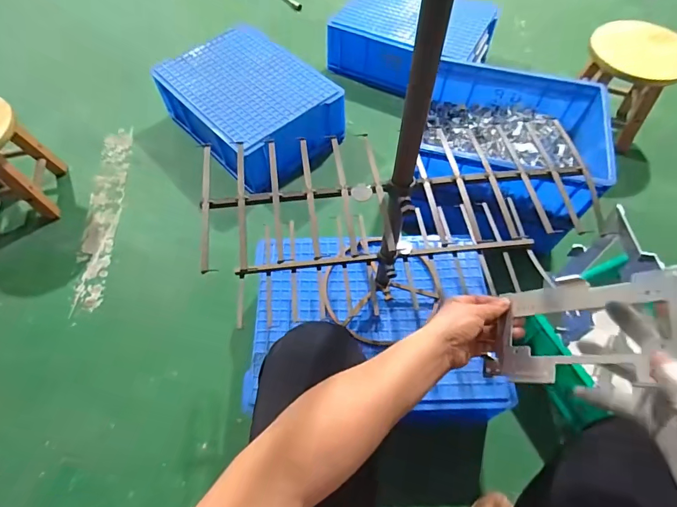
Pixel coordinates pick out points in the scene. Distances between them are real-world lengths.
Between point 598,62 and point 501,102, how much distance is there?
12.34 inches

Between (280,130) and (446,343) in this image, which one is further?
(280,130)

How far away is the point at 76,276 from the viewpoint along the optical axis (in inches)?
38.85

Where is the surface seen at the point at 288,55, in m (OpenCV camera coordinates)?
(-0.135, -0.541, 1.088)

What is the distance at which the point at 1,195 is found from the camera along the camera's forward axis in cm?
103.7

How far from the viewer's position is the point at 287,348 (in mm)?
468

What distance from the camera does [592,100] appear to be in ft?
2.87

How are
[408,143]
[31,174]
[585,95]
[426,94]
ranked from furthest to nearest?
[31,174]
[585,95]
[408,143]
[426,94]

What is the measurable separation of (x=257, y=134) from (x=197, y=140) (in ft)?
0.84

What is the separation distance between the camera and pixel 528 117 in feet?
2.93

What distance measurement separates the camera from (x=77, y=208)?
110.9 centimetres

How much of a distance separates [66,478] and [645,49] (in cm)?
160.6

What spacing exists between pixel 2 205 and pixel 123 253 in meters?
0.36

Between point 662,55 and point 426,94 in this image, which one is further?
point 662,55

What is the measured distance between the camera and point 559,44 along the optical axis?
165.3 centimetres

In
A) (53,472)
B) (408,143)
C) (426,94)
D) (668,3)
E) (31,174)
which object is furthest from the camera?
(668,3)

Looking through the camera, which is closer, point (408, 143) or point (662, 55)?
point (408, 143)

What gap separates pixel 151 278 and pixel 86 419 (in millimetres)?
323

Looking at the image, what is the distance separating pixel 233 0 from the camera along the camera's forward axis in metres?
1.45

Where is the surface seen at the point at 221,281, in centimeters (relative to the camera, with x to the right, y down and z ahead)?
(-26.7, 6.3, 90.9)

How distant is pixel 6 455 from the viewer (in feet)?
2.67

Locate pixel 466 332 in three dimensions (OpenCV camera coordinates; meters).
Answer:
(0.143, 0.088, 0.446)

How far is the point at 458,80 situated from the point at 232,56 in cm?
60.3
